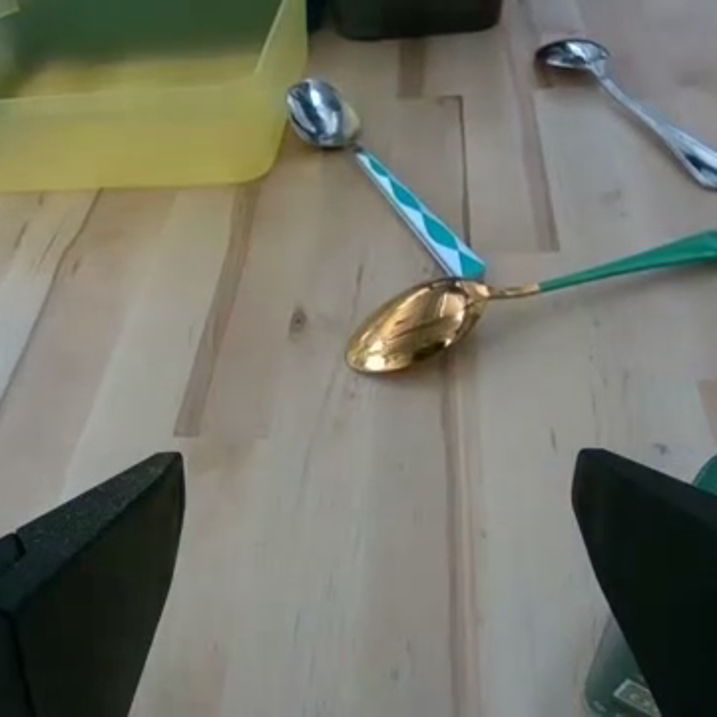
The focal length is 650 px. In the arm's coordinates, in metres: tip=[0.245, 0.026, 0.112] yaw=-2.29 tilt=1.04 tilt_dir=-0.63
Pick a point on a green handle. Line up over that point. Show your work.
Green handle: at (690, 251)
Going straight down, the gripper lands at: (413, 674)
Error right in the image ≈ 0.140 m
Error up in the image ≈ 0.172 m
Image right, in the arm's axes = (cos(yaw), sin(yaw)) = (cos(-2.29), sin(-2.29)) = (-0.659, -0.752)
Image up, in the arm's axes = (-sin(yaw), cos(yaw)) = (0.752, -0.659)
Move = error right * image right + error up * image up = 0.140 * (-0.659, -0.752) + 0.172 * (0.752, -0.659) = (0.037, -0.219) m
Goal = tip + move = (0.245, 0.026) + (0.037, -0.219) = (0.282, -0.193) m
Length of the move = sqrt(0.037^2 + (-0.219)^2) = 0.222 m
Lined up before moving (within 0.02 m)? 0.222 >= 0.02, so no
